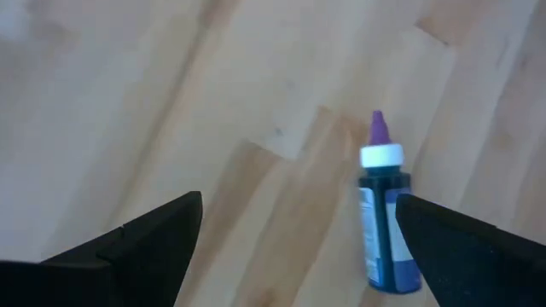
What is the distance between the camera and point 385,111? 21.2 centimeters
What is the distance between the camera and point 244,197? 19.9 centimeters
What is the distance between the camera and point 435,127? 21.5 centimeters
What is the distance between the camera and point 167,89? 19.8 centimeters
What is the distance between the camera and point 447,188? 21.3 centimeters
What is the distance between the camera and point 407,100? 21.4 centimeters
